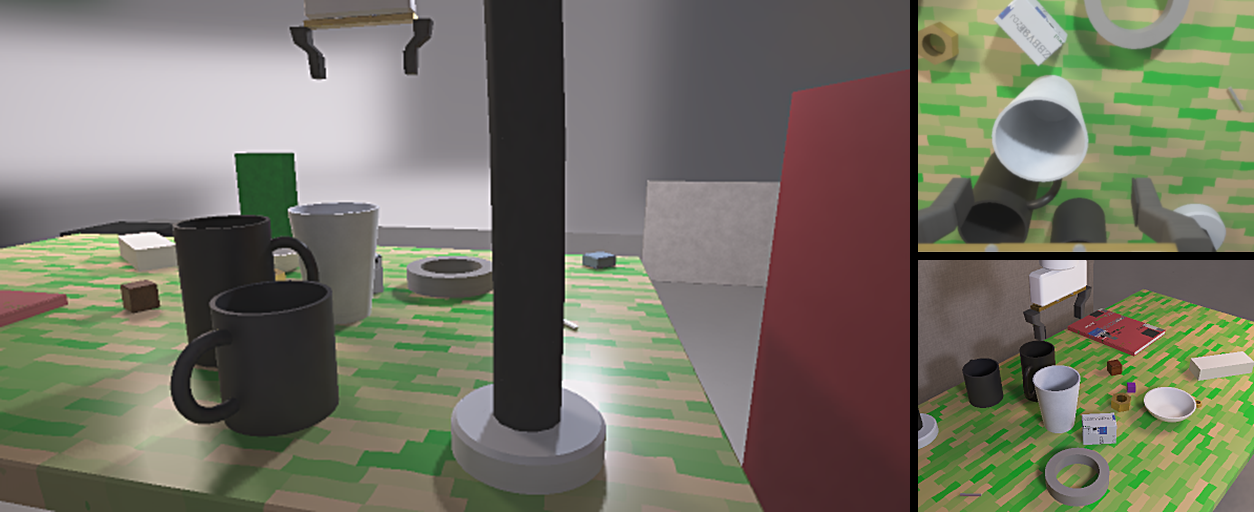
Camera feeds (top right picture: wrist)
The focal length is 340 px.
sideways move needed to align with the driver bit @ 1235,98 (metres)?
Answer: right by 0.197m
What's the horizontal offset of the box @ 1031,27 from the tool tip in this view (metres)?
Answer: left by 0.039m
Can you tell me how I should move the hand, sideways, vertically and forward or back, to get to the nut @ 929,50 (metres)?
Answer: left by 0.160m; up by 0.027m; forward by 0.225m
